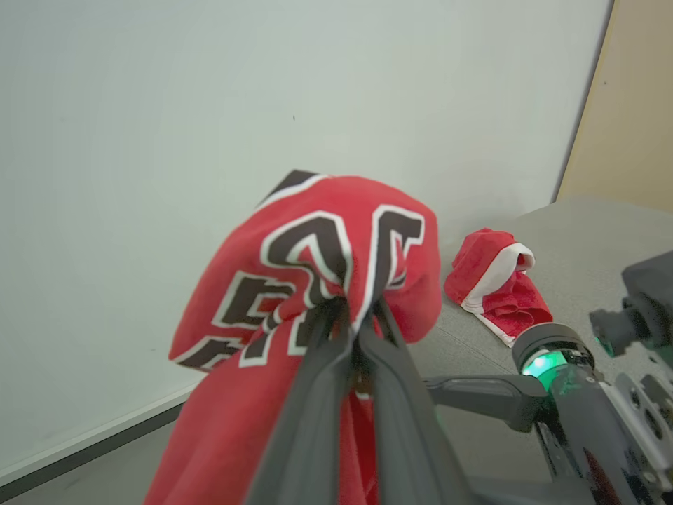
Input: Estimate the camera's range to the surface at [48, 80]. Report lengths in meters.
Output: around 0.44 m
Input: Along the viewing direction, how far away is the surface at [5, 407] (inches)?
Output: around 21 in
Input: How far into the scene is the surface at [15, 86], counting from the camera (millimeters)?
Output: around 426 mm
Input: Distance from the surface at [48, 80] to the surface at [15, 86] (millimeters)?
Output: around 37 mm
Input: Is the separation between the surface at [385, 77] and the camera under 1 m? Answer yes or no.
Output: yes
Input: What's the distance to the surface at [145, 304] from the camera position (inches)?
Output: around 24 in
